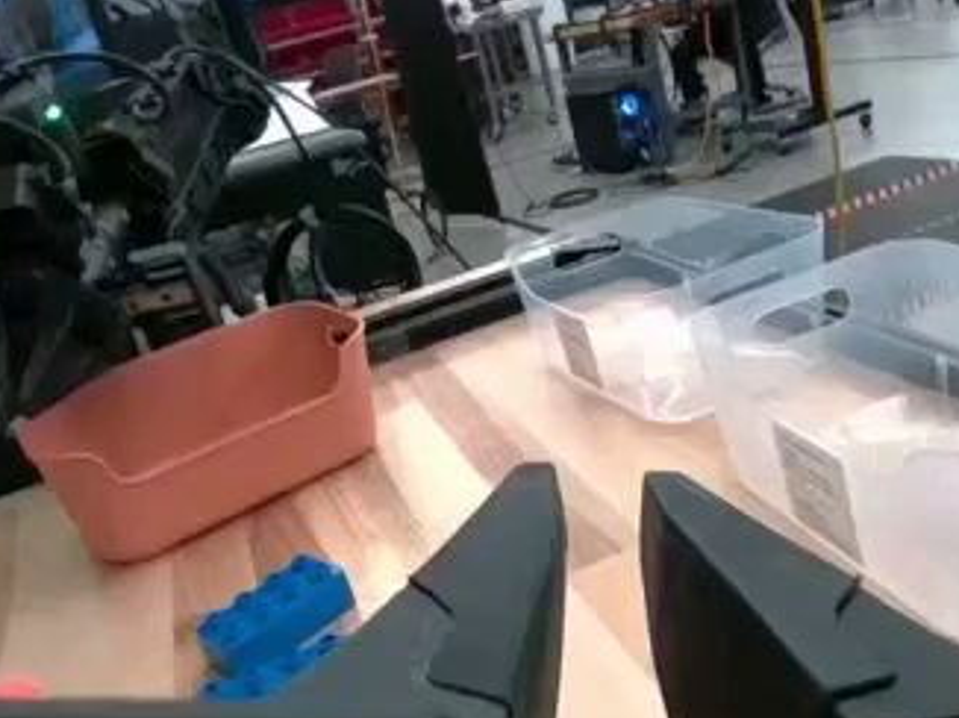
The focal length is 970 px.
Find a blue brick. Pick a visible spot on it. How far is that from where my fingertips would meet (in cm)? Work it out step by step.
Where the fingertips would meet: pixel (617, 513), depth ~ 10.9 cm
Blue brick: pixel (298, 601), depth ~ 42.8 cm
Forward = object depth - fingertip depth = 42.8 - 10.9 = 31.9 cm
Right of the fingertips ~ -11.0 cm
Down from the fingertips ~ 9.4 cm
Total distance = sqrt(forward**2 + right**2 + down**2) = sqrt(31.9**2 + (-11.0)**2 + 9.4**2) = 35.0 cm
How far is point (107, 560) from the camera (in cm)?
55.3
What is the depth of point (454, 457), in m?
0.58
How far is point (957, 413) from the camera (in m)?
0.47
